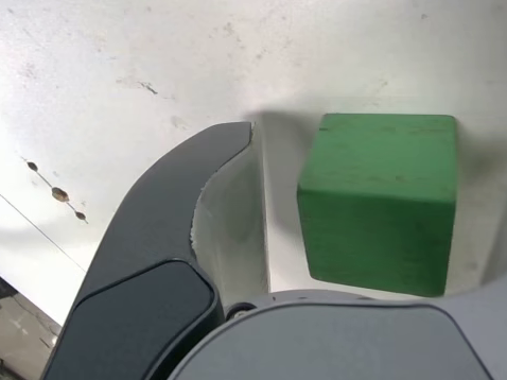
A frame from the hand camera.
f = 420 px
Width-wise, the green cube comes in at 1.5 in.
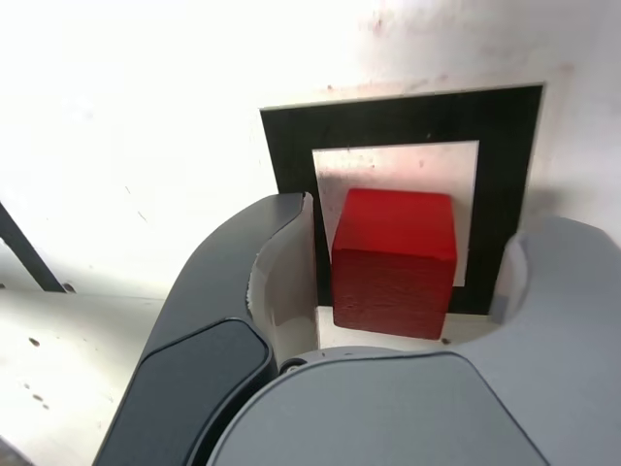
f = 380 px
Width-wise, the red block comes in at 1.5 in.
